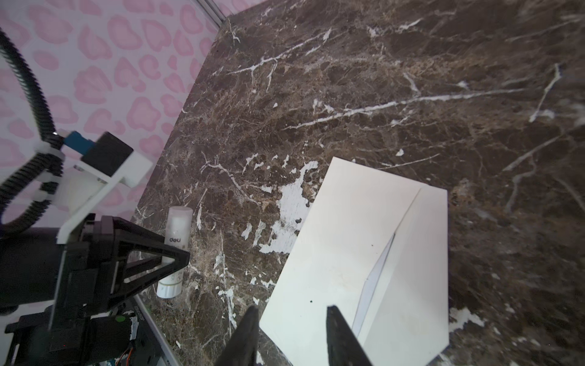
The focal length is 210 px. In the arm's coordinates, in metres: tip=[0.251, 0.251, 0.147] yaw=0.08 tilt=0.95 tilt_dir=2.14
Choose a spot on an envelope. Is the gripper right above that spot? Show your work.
Envelope: at (366, 262)
Where the gripper would land: (365, 278)
Error right in the image ≈ 0.003 m
Error up in the image ≈ 0.014 m
Image right, in the arm's axes = (cos(yaw), sin(yaw)) = (cos(0.08), sin(0.08)) = (0.997, 0.080)
Image up, in the arm's axes = (-sin(yaw), cos(yaw)) = (-0.080, 0.997)
Move = error right × image right + error up × image up = 0.003 × (0.997, 0.080) + 0.014 × (-0.080, 0.997) = (0.002, 0.014) m
Goal = tip + move = (0.251, 0.251) + (0.002, 0.014) = (0.253, 0.265) m
Length of the move = √(0.002² + 0.014²) = 0.014 m
Lined up (within 0.02 m)? 0.014 < 0.02, so yes
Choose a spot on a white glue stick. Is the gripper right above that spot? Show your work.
White glue stick: at (177, 233)
Where the gripper would land: (365, 278)
Error right in the image ≈ -0.179 m
Error up in the image ≈ 0.044 m
Image right, in the arm's axes = (cos(yaw), sin(yaw)) = (cos(0.08), sin(0.08)) = (0.997, 0.080)
Image up, in the arm's axes = (-sin(yaw), cos(yaw)) = (-0.080, 0.997)
Move = error right × image right + error up × image up = -0.179 × (0.997, 0.080) + 0.044 × (-0.080, 0.997) = (-0.182, 0.030) m
Goal = tip + move = (0.251, 0.251) + (-0.182, 0.030) = (0.069, 0.281) m
Length of the move = √((-0.182)² + 0.030²) = 0.184 m
Lined up (within 0.02 m)? 0.184 ≥ 0.02, so no
